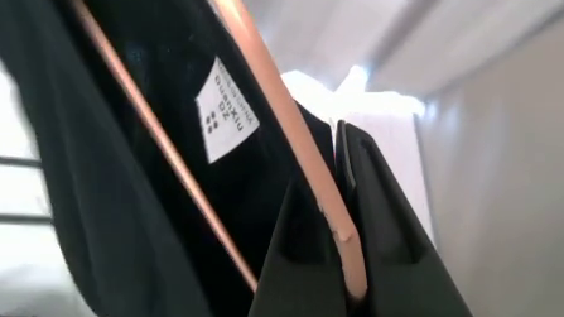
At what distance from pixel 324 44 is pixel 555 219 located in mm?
784

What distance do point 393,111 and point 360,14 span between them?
540 mm

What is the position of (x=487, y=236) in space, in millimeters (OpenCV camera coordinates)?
(632, 240, 1217)

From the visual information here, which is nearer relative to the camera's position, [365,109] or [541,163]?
[541,163]

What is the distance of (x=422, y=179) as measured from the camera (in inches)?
58.16

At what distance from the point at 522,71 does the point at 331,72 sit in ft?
1.854

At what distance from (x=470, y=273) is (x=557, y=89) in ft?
2.008

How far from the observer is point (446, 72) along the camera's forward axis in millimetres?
1270

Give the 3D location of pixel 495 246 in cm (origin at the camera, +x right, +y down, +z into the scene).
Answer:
(64.2, 26.5, 119.1)

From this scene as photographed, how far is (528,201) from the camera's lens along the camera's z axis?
3.615ft

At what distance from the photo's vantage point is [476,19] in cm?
101.2

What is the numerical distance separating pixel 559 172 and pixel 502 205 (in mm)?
196

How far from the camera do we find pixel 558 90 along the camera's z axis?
40.37 inches

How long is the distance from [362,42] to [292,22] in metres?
0.216

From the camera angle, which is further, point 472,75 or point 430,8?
point 472,75

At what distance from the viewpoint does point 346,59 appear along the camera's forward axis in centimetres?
124.3

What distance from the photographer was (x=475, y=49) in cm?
114.6

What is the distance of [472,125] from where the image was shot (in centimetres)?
127.9

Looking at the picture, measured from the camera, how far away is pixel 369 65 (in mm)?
1260

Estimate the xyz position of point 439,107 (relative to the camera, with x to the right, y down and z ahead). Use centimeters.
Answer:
(56.0, -17.9, 140.7)
